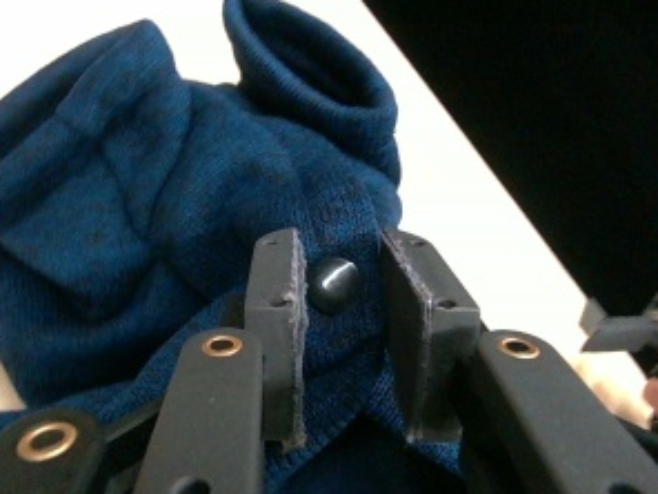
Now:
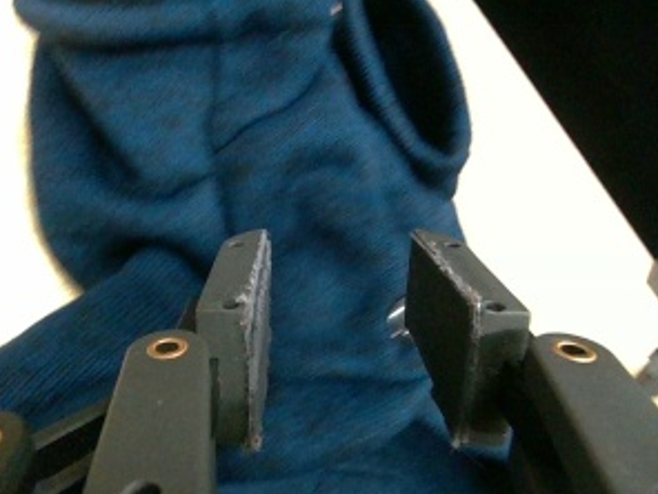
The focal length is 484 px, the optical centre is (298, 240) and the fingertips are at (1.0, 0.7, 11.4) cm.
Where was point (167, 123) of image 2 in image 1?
[91, 240]
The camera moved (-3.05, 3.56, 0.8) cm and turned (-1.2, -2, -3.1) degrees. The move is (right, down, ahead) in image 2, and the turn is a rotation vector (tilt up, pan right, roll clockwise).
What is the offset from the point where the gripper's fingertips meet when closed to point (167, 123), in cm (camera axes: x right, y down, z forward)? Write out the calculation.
Match in image 1: (91, 240)
Lens distortion: small
With the camera's turn undone = (91, 240) rotated by (1.2, 2, 3.1) degrees = (111, 219)
Parallax in y = 219 - 123 = 96 px
Pixels from centre = 219 - 240 = -21 px
Depth = (focal length × move down - pixels from centre × move ahead) / parallax = (484 × 3.56 - (-21) × 0.8) / 96 = (1723.04 - (-16.8)) / 96 = 1739.84 / 96 = 18.1 cm
Right of the camera = (x - centre x) × depth / focal length = (167 - 298) × 18.1 / 484 = -4.9 cm
Down from the camera = (y - centre y) × depth / focal length = (123 - 240) × 18.1 / 484 = -4.4 cm
Offset = (right, down, depth) - fingertips = (-4.9, -4.4, 18.1) - (1.0, 0.7, 11.4) = (-5.9, -5.1, 6.7) cm
Between the fingers? no
